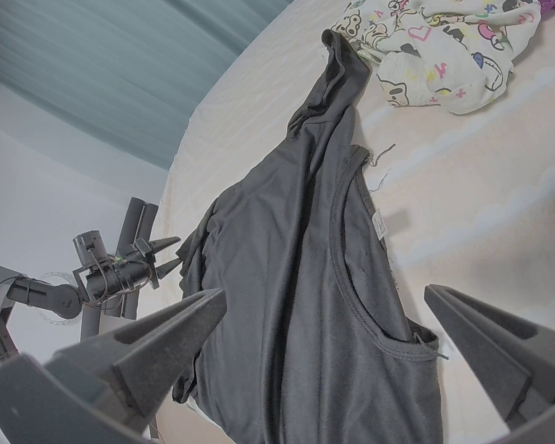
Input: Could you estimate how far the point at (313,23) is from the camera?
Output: 42.3 cm
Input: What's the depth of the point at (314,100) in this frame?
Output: 25.7 cm
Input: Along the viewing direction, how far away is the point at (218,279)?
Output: 38.2 cm
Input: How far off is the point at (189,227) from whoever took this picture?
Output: 59.9 cm
